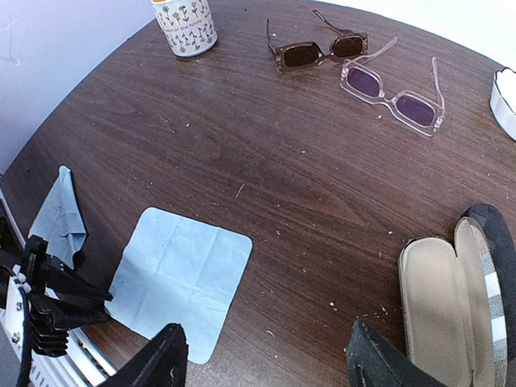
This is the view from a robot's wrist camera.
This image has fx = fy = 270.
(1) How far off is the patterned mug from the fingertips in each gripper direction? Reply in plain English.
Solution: To get to the patterned mug: 12.4 cm left, 19.0 cm up and 38.0 cm forward.
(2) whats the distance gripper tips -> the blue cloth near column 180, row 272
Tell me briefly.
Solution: Close to 19.0 cm.
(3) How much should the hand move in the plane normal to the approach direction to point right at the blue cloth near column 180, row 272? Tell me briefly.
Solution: Shift 8.5 cm left and 9.2 cm down.
